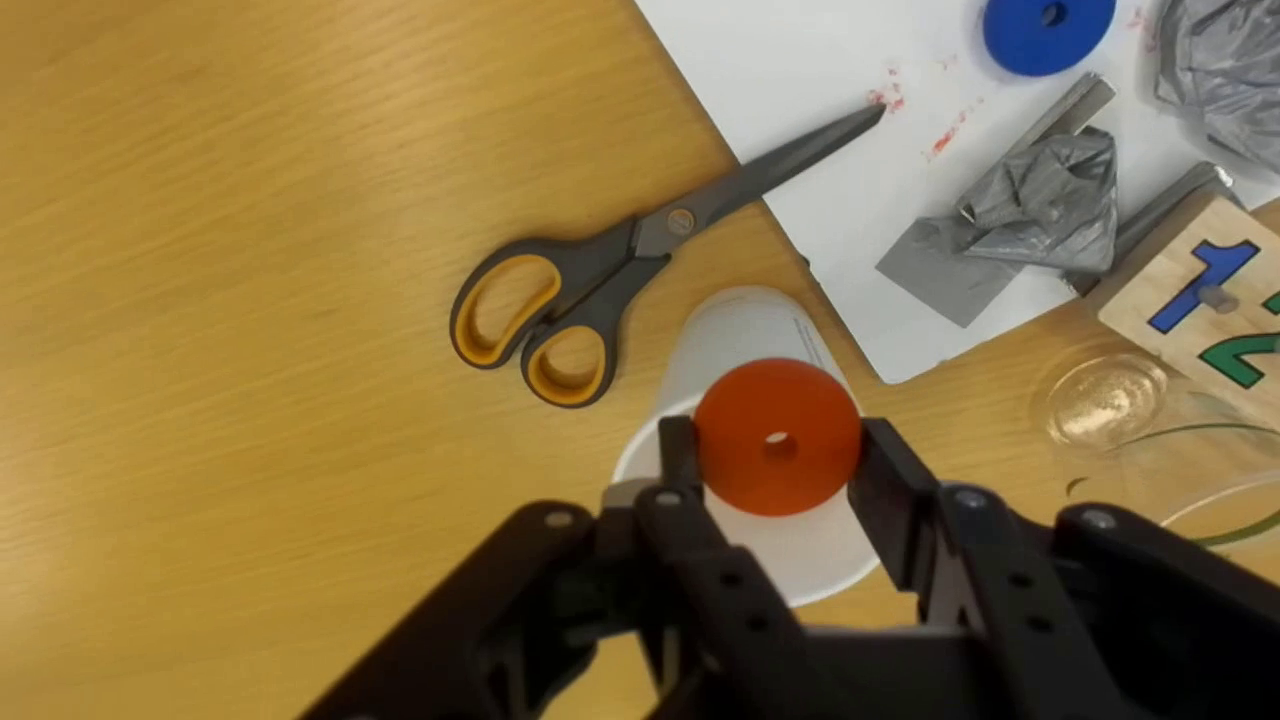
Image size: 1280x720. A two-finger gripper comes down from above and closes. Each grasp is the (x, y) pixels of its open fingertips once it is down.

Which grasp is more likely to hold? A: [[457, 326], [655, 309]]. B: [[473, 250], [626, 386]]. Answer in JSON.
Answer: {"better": "B", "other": "slips"}

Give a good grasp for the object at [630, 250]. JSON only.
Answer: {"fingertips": [[487, 239], [625, 389]]}

